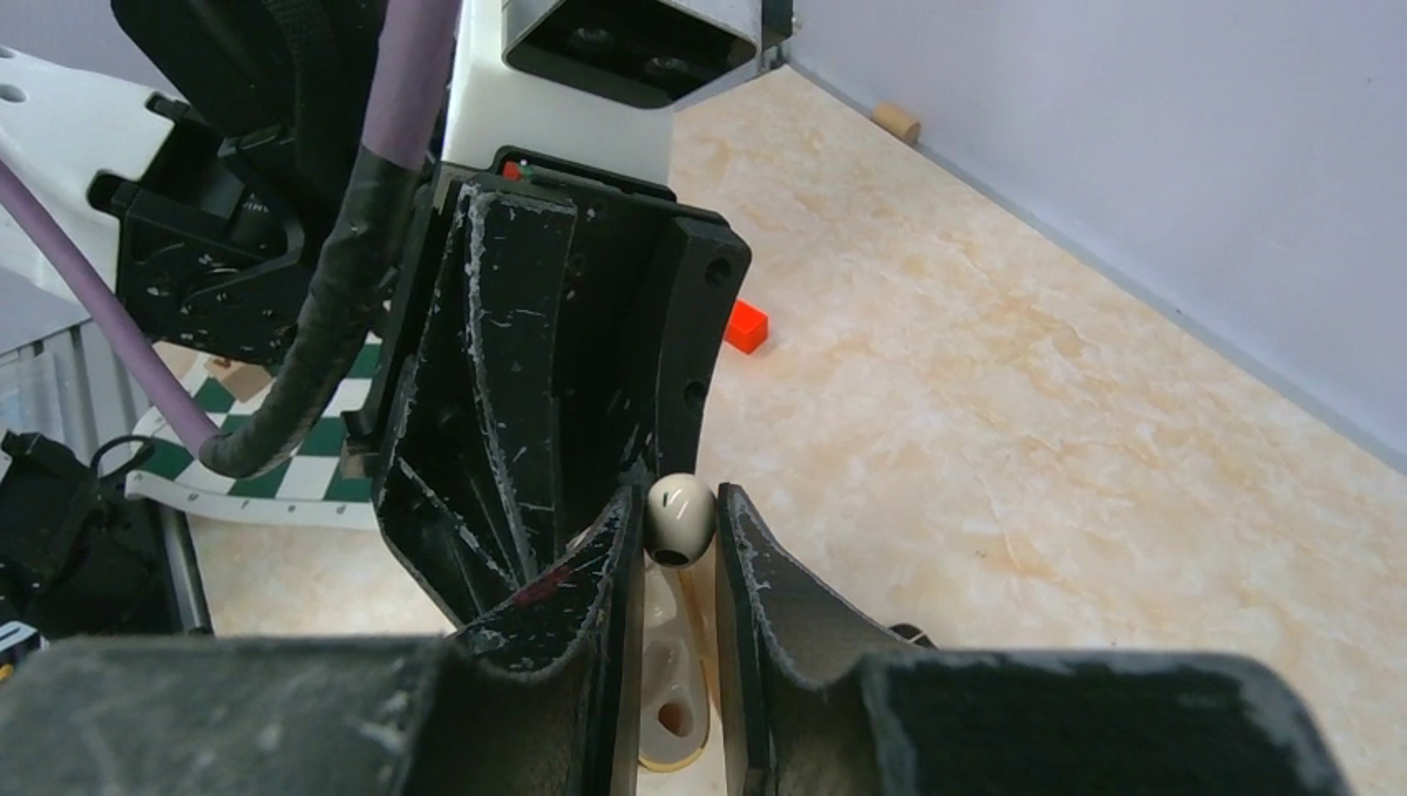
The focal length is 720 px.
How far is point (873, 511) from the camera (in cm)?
48.2
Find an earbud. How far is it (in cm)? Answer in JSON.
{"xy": [681, 498], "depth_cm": 13.7}
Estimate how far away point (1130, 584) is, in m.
0.440
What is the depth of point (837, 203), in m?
0.670
